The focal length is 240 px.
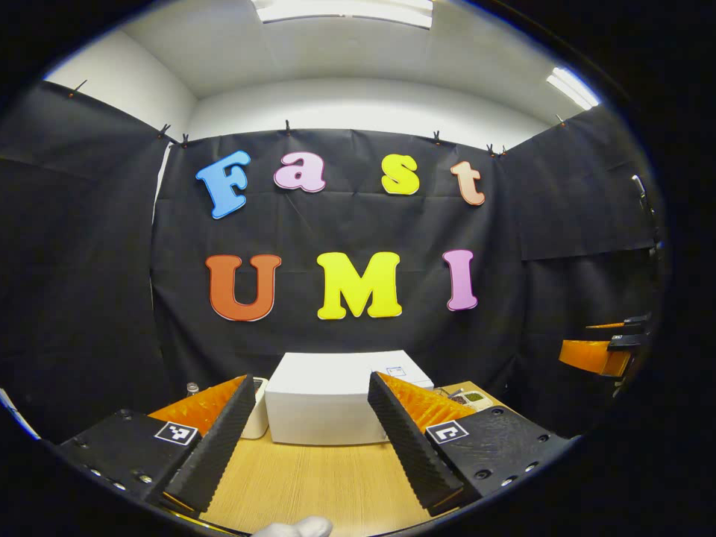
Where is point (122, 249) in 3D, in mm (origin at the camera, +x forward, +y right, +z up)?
(553, -852, 88)

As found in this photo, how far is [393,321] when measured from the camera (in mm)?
939

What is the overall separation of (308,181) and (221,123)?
729mm

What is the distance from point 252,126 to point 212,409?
4.466 ft

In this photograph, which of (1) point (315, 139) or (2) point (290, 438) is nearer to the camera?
(2) point (290, 438)

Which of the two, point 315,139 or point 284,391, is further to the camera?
point 315,139

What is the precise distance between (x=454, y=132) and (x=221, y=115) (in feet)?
4.574

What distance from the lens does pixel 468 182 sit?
103.4cm

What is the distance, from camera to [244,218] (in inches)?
34.04

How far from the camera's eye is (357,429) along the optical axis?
1.521 ft

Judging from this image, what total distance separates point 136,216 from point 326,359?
3.087ft

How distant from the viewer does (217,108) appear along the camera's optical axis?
949mm

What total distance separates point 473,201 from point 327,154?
0.731 meters

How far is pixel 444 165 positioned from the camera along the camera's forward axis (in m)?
1.070

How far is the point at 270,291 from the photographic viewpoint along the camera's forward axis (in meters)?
0.855

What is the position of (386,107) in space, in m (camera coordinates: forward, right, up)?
(1.102, 0.223, 1.064)

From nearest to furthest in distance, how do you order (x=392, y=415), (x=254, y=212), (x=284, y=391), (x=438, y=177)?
(x=392, y=415) < (x=284, y=391) < (x=254, y=212) < (x=438, y=177)

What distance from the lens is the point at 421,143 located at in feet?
3.563

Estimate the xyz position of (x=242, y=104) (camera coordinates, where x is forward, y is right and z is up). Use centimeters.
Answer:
(97.7, -62.2, 113.7)

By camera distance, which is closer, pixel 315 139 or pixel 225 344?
pixel 225 344

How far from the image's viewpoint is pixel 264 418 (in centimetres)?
48.7

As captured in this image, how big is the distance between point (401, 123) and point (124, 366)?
73.45 inches

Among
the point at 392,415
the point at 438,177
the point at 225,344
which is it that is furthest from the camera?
the point at 438,177
